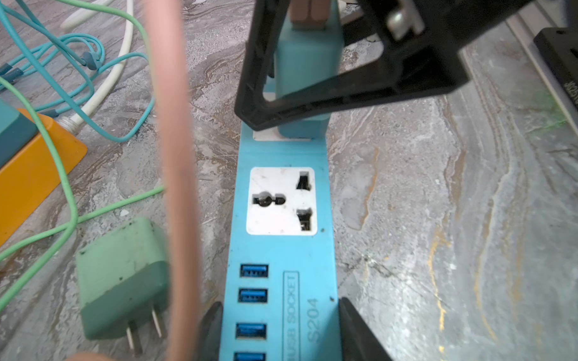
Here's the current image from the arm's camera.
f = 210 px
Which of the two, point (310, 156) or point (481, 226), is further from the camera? point (481, 226)
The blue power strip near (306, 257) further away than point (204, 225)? no
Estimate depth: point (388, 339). 10.8cm
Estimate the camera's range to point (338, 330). 7.2cm
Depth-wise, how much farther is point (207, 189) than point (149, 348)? 4.7cm
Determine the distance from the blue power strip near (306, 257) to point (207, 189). 9.3cm
